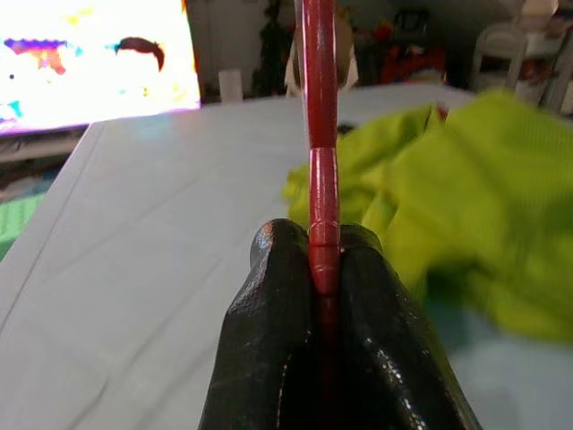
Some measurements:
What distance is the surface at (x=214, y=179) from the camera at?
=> 40.2 cm
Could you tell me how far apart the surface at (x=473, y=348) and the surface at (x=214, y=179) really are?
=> 29.8 cm
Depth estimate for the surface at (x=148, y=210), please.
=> 33.7 cm
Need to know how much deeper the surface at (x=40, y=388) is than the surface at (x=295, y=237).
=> 9.2 cm
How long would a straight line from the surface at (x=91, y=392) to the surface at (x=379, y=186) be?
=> 21.6 cm
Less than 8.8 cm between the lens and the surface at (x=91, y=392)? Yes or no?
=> no
